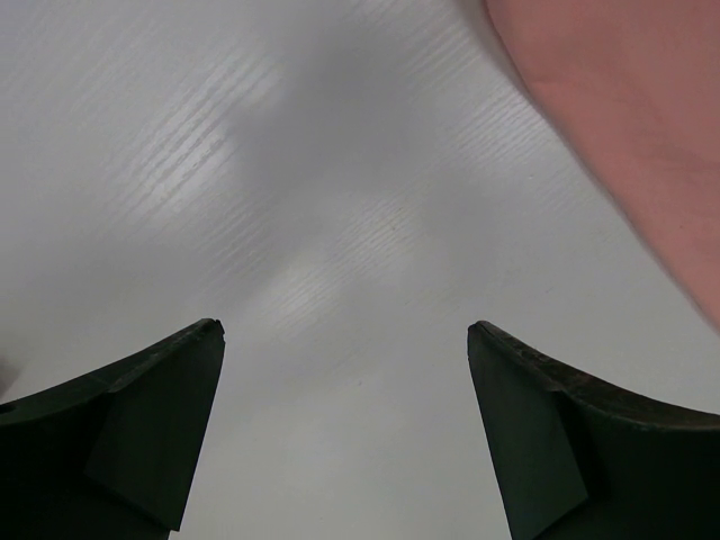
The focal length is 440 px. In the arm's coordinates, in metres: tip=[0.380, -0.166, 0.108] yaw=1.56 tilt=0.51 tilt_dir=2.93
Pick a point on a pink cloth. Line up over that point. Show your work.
Pink cloth: pixel (623, 72)
Where the gripper would land: (332, 242)
Offset right in the picture ≈ 0.141 m
Offset up in the picture ≈ 0.083 m
Picture right, in the arm's axes = (cos(yaw), sin(yaw)) = (cos(1.56), sin(1.56)) = (0.011, 1.000)
Picture up, in the arm's axes = (-sin(yaw), cos(yaw)) = (-1.000, 0.011)
Move = offset right × picture right + offset up × picture up = 0.141 × (0.011, 1.000) + 0.083 × (-1.000, 0.011) = (-0.081, 0.142) m
Target = tip + move = (0.380, -0.166) + (-0.081, 0.142) = (0.299, -0.024) m
Length of the move = √((-0.081)² + 0.142²) = 0.163 m
Lined up before moving (within 0.02 m)? 0.163 ≥ 0.02, so no
